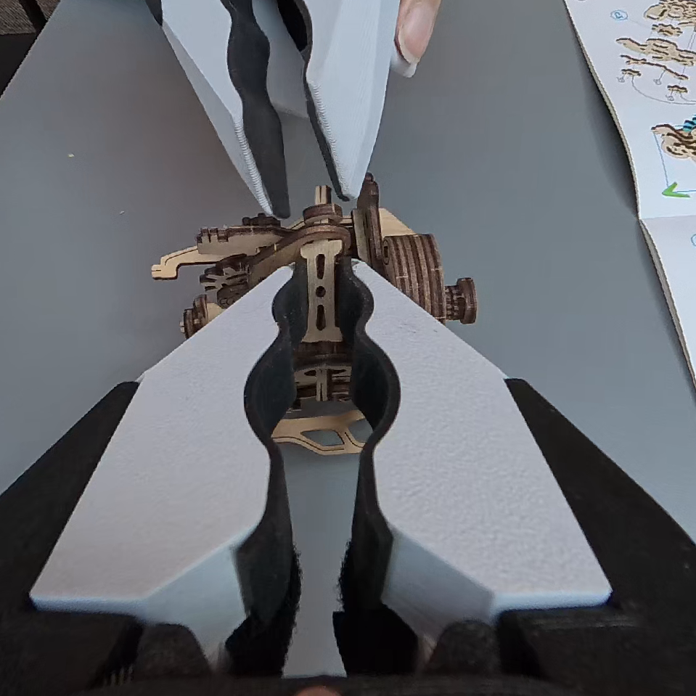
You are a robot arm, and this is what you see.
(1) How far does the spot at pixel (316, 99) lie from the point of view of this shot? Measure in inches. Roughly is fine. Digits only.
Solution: 5
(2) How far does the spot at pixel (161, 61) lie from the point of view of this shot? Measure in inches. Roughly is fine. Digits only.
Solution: 12
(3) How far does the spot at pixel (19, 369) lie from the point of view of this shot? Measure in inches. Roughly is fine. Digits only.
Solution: 9
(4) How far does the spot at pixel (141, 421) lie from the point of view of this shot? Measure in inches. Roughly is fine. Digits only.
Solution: 3
